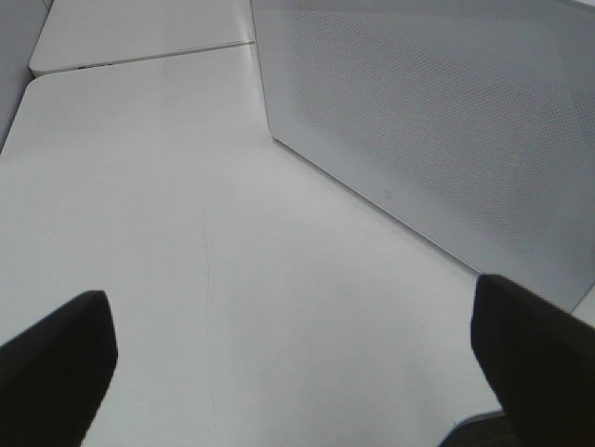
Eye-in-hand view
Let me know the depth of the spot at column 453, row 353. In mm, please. 372 millimetres
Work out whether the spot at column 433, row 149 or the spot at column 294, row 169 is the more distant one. the spot at column 294, row 169
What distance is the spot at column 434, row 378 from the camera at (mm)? 361 millimetres
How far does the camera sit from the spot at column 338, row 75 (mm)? 389 millimetres
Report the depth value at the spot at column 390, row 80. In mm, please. 348 millimetres
